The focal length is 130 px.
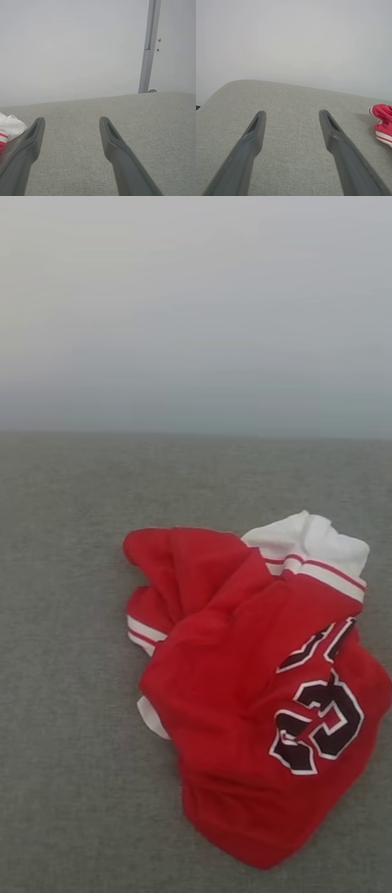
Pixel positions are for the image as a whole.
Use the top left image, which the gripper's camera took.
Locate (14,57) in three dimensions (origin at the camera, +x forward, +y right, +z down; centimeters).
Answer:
(48.7, -33.5, -16.5)

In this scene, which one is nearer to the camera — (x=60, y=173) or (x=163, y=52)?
(x=60, y=173)

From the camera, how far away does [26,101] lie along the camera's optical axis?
1.922ft

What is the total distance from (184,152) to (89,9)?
0.484 metres

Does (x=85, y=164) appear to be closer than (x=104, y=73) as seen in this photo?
Yes

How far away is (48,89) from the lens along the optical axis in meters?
0.577

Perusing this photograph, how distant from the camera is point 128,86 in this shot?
63.5 cm

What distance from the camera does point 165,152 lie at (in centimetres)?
26.5

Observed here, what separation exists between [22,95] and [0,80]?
11.6cm

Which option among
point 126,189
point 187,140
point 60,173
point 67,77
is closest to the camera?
point 126,189

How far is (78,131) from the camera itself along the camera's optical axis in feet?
1.003

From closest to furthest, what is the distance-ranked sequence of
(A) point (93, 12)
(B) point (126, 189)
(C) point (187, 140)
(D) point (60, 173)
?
(B) point (126, 189) → (D) point (60, 173) → (C) point (187, 140) → (A) point (93, 12)

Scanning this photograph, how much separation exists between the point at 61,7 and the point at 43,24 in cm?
8.3

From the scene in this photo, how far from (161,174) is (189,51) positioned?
1.926ft

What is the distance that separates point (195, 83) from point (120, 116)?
550mm

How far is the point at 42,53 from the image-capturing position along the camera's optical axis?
0.503 metres

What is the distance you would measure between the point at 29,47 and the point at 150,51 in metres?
0.492

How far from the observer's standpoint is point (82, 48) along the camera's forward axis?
52.2 centimetres

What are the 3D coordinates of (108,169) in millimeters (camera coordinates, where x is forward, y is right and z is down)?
(232, 17, 119)

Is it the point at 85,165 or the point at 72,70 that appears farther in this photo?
the point at 72,70

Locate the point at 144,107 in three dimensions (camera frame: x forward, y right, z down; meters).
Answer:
(0.395, 0.122, 0.024)

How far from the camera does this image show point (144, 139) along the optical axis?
0.954 feet

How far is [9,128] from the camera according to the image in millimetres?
249
